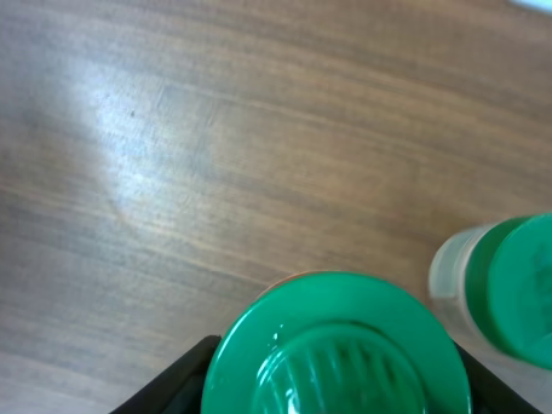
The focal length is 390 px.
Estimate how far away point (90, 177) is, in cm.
24.3
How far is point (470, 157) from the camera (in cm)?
25.6
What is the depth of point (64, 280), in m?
0.234
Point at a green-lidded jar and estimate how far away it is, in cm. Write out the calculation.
Location: (534, 274)
Edge pixels: (534, 216), (534, 364)
Span in the image = 364 - 216 = 148 px
Physical span: about 6.1 cm
Distance from the camera = focal length * physical span / span in the image = 390 * 6.1 / 148 = 16.1 cm
